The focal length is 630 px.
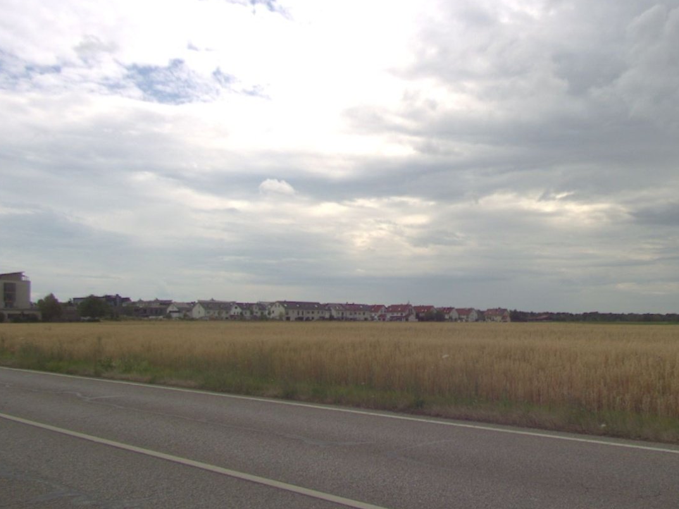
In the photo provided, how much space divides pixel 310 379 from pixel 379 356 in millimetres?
1407

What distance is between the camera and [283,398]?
11476 mm

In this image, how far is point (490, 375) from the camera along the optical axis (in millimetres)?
10501

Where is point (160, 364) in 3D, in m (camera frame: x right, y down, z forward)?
(-4.67, 2.83, 16.97)

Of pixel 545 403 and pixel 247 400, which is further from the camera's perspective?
pixel 247 400

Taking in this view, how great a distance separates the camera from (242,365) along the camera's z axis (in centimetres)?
1478

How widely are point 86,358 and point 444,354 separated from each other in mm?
12408

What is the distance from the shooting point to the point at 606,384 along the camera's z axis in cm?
925

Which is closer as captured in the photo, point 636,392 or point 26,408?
point 636,392

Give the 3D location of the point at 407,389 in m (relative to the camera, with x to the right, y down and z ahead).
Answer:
(1.26, 2.42, 11.41)

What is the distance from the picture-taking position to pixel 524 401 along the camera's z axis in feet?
30.7

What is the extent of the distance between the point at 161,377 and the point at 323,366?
14.6ft

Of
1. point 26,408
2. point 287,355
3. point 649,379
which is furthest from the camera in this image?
point 287,355

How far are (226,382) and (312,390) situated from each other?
7.40 ft

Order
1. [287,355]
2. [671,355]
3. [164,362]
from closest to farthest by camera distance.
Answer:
[671,355]
[287,355]
[164,362]

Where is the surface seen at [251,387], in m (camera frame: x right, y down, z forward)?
(-1.71, 2.55, 12.54)

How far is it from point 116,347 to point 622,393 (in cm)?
1588

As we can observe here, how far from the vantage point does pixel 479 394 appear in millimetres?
9940

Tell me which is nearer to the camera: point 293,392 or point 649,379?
point 649,379

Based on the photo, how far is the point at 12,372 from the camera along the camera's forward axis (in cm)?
1904

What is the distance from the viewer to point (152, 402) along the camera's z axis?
1139 centimetres

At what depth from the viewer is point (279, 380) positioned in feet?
37.8

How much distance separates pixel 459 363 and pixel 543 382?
63.6 inches
